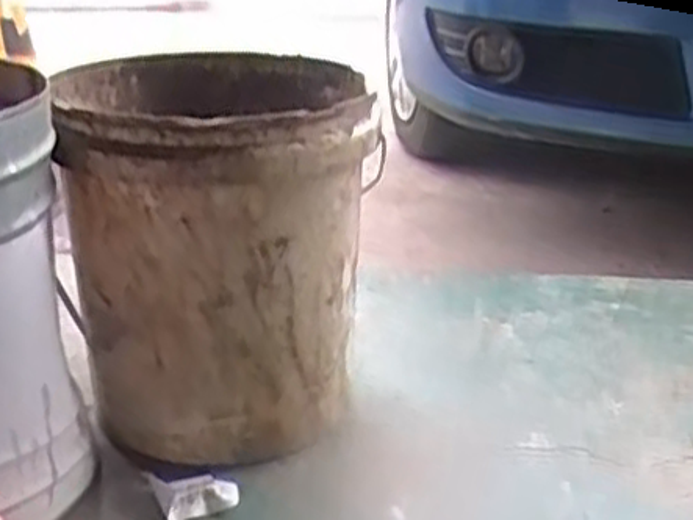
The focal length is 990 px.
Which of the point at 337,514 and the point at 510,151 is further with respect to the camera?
the point at 510,151

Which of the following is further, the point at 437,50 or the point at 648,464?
the point at 437,50

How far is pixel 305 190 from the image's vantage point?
0.767 metres

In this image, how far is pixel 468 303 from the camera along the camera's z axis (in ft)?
3.813

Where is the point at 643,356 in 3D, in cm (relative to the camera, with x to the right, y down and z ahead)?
(32.2, 10.4, 106.3)

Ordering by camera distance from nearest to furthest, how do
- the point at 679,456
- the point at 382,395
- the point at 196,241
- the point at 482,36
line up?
the point at 196,241 < the point at 679,456 < the point at 382,395 < the point at 482,36

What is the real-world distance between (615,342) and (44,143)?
0.647 meters

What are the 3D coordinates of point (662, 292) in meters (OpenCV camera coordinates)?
(0.367, 0.037, 1.140)

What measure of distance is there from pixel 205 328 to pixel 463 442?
0.925 feet

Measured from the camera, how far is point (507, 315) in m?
1.137

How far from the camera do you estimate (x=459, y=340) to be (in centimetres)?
106.3

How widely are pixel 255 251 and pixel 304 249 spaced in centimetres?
4.5

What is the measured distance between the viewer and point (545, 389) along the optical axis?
38.60 inches

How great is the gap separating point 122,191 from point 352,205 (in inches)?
7.79

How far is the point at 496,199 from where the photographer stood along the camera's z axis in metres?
1.639

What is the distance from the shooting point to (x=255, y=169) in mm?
721

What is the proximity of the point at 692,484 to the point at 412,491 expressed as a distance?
244mm

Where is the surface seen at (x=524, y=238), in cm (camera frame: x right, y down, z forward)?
(29.7, -3.5, 163.8)

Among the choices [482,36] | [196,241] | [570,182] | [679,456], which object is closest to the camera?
[196,241]

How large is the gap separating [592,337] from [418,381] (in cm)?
19.8

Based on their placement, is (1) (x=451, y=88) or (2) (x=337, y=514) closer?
(2) (x=337, y=514)

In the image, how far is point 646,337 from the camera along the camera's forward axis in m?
1.111

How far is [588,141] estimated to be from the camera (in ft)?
4.216
